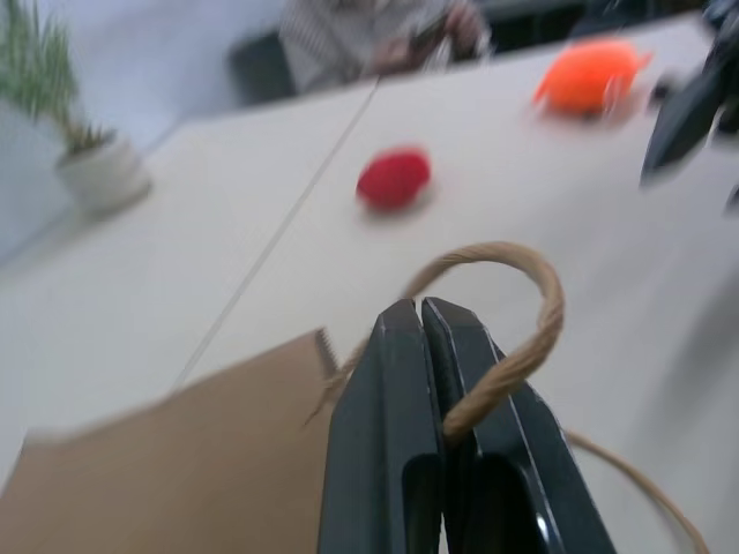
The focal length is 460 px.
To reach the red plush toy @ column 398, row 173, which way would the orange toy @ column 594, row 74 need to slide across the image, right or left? left
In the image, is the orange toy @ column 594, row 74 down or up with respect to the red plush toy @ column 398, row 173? up
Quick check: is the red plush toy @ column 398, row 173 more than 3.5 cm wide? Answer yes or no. yes
